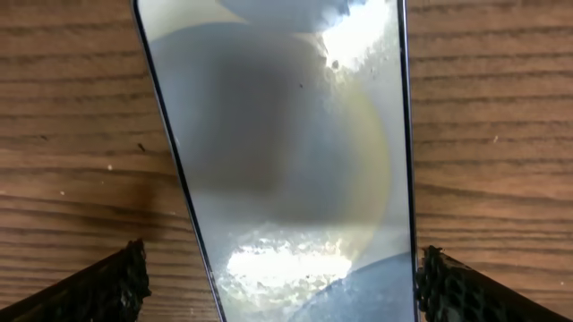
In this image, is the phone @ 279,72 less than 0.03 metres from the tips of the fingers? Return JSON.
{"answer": false}
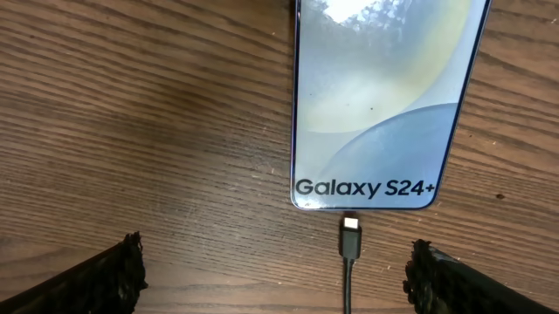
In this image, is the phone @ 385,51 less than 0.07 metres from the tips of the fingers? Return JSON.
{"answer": false}
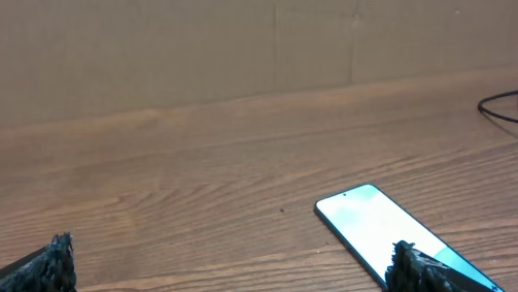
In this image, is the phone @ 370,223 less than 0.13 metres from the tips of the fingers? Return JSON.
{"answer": false}
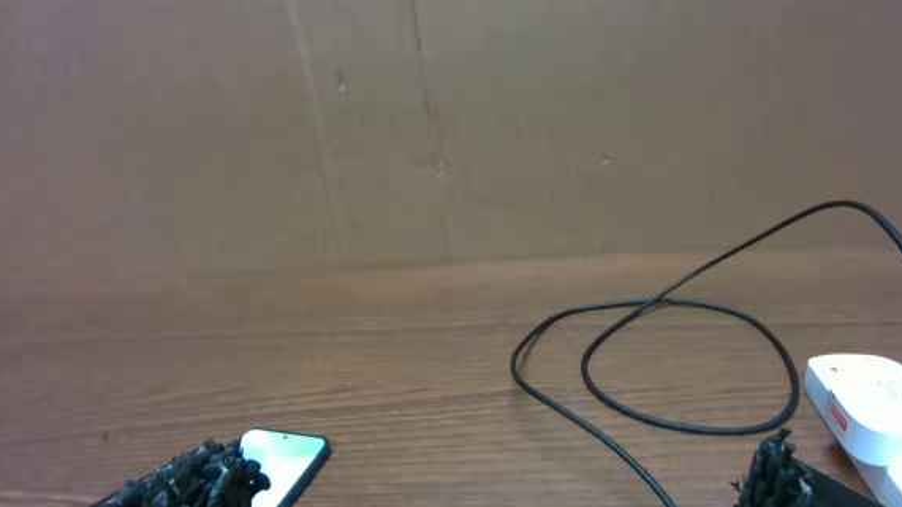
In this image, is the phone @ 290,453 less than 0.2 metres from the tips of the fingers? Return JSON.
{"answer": false}
